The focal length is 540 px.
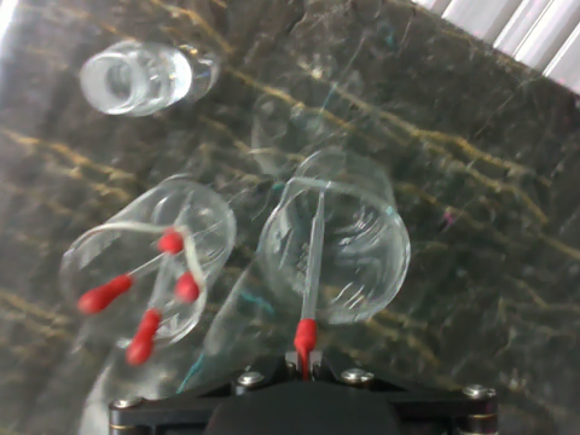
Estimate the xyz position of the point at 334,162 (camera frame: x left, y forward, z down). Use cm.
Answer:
(-3.2, 39.2, -4.0)

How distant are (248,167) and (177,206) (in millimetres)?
61

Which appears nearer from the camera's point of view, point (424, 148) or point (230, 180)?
point (424, 148)

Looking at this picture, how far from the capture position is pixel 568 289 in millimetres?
404

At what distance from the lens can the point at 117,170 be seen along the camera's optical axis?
0.417 m

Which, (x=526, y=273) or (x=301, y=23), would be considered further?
(x=526, y=273)

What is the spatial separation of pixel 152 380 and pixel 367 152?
0.271 meters

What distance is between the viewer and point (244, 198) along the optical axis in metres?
0.412

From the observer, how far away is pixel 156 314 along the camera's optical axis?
13.37 inches

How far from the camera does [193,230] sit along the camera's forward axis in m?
0.411

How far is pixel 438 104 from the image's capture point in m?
0.370

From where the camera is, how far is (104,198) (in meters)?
0.426

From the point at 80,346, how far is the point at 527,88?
40.7 cm

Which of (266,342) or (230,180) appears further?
(266,342)

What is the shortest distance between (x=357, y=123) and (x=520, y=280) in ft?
0.564

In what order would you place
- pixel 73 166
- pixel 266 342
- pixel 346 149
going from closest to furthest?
pixel 346 149 < pixel 73 166 < pixel 266 342

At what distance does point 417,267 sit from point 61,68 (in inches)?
11.70

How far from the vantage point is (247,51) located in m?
0.375

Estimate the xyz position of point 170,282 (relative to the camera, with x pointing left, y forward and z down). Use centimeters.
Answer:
(7.8, 36.4, 4.3)

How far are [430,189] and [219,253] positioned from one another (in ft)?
0.543

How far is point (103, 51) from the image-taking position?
0.386m

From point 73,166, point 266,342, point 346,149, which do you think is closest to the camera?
point 346,149

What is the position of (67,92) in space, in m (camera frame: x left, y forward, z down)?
(0.160, 0.401, -0.090)
